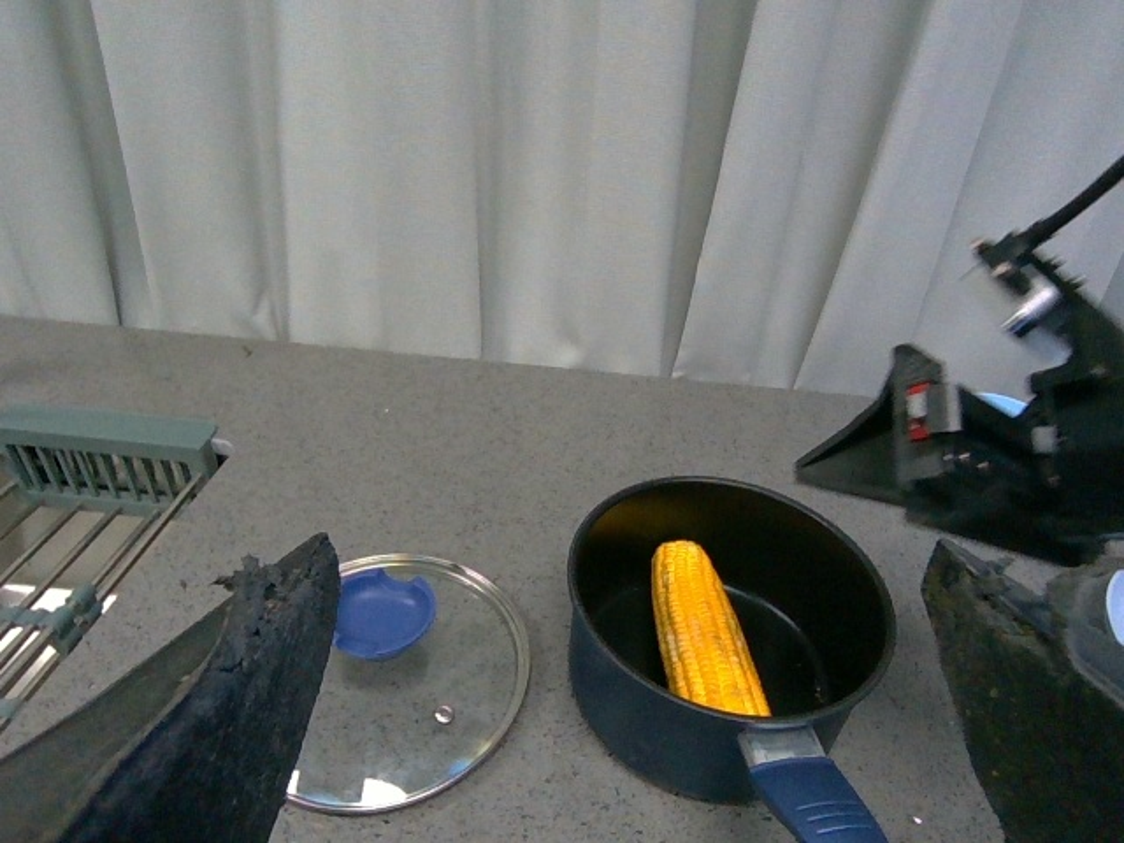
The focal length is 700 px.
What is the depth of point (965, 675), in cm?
8.8
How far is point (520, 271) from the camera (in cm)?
67.9
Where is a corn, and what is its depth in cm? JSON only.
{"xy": [705, 648], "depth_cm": 36.7}
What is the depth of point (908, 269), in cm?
62.7
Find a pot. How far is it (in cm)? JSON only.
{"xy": [810, 598], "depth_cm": 42.4}
